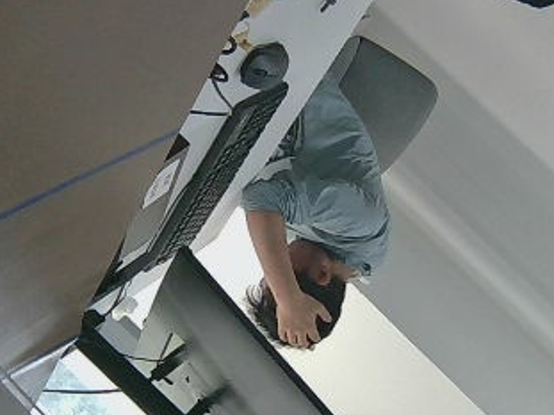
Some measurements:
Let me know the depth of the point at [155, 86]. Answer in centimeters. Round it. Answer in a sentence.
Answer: The point at [155, 86] has a depth from the camera of 74 centimeters.
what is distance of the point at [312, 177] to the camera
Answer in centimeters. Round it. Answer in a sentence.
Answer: The point at [312, 177] lies at roughly 182 centimeters from the camera.
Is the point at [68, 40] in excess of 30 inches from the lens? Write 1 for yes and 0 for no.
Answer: 0
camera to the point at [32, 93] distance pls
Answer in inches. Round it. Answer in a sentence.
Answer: The distance between the lens and the point at [32, 93] is 23 inches.
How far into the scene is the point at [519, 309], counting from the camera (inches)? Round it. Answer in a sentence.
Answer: Measured from the camera, the point at [519, 309] is 100 inches away.
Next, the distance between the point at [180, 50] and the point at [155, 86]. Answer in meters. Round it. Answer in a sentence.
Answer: The segment joining the point at [180, 50] and the point at [155, 86] has a length of 0.04 meters.
